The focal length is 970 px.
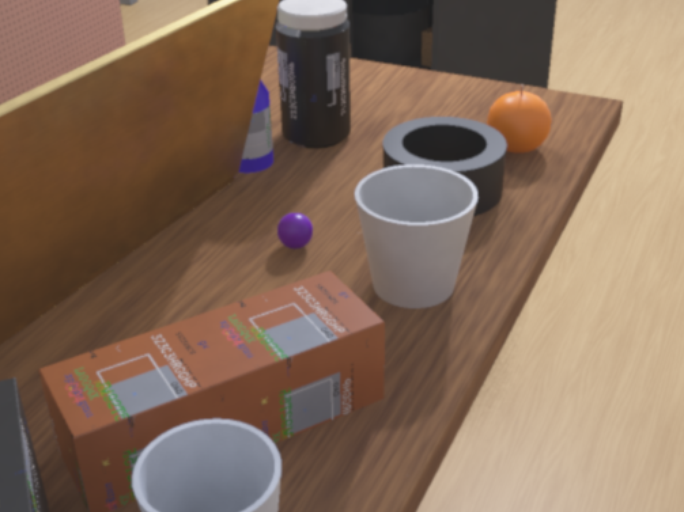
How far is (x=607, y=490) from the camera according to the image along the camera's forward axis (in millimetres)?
1469

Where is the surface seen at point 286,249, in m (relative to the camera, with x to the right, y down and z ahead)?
(-0.047, -0.006, 0.811)

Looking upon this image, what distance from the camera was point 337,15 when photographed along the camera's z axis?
2.955 ft

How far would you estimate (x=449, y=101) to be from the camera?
1.058 metres

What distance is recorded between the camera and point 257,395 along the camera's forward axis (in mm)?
589

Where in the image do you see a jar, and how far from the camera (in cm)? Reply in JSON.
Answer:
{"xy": [314, 69], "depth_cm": 91.5}

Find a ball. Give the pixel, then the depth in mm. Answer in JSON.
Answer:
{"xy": [295, 231], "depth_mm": 792}

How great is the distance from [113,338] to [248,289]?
112 mm

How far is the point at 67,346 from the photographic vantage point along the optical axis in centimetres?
70.5

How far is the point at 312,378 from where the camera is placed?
606 mm

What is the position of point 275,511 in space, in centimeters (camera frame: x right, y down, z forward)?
(-3.2, 12.4, 47.0)

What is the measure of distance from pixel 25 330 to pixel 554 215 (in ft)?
1.479

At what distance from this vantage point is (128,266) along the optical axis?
793 millimetres

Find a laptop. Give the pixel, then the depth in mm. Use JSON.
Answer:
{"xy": [82, 174], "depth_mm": 678}

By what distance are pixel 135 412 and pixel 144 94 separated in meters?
0.251

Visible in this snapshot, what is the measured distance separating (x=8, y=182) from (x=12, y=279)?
9.2cm

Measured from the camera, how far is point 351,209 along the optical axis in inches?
34.02

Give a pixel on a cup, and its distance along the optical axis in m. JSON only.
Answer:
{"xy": [415, 249], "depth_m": 0.697}
